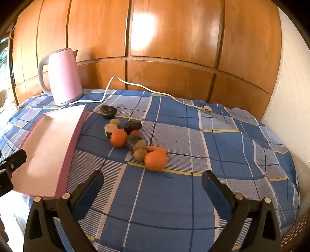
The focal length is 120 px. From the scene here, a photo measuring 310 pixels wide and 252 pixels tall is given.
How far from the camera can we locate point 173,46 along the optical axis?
37.5cm

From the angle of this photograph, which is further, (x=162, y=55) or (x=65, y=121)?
(x=162, y=55)

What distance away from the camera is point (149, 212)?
15.0 cm

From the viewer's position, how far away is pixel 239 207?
1.91 inches

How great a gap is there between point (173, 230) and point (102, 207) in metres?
0.109

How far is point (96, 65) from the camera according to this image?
46.3 cm

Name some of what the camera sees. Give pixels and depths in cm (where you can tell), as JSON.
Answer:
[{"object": "small green fruit", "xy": [140, 154], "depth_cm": 21.6}, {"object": "plug", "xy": [206, 109], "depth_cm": 39.0}, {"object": "box", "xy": [76, 134], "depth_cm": 23.4}, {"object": "dark round fruit", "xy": [132, 126], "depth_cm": 27.9}, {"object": "carrot", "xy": [155, 149]}]

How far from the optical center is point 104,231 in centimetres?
11.6

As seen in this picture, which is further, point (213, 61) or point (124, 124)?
point (213, 61)

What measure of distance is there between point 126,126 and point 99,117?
4.41 inches

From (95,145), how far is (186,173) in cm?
20.2

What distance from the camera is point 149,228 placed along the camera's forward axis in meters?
0.129

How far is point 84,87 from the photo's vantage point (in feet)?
1.774

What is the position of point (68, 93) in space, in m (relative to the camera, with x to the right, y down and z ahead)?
(-0.339, -0.171, 0.376)

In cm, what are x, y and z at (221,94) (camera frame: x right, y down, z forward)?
(32.1, -18.9, 46.0)

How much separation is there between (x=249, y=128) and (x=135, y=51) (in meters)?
0.571

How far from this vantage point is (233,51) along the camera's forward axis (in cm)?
31.8

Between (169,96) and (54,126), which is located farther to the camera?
(169,96)
